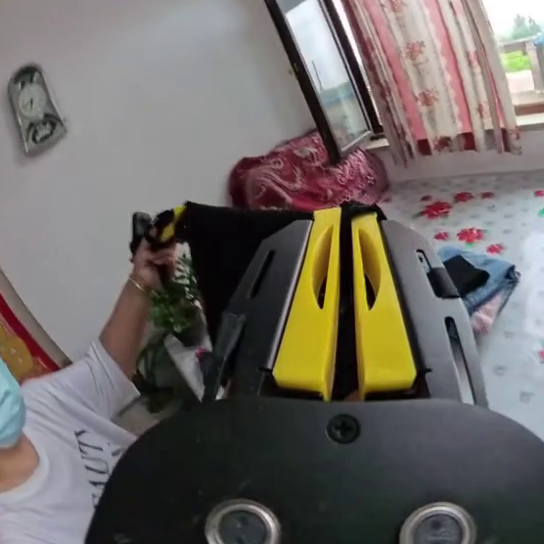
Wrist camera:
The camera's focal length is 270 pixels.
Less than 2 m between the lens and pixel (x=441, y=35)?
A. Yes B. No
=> A
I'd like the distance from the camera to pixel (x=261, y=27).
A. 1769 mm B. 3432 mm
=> A
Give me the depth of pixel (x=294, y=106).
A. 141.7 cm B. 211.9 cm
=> B
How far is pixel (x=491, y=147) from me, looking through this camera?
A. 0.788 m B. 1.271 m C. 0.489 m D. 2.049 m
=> B
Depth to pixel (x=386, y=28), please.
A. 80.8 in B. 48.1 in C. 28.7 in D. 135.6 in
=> B
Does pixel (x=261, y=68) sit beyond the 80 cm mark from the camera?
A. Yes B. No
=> A
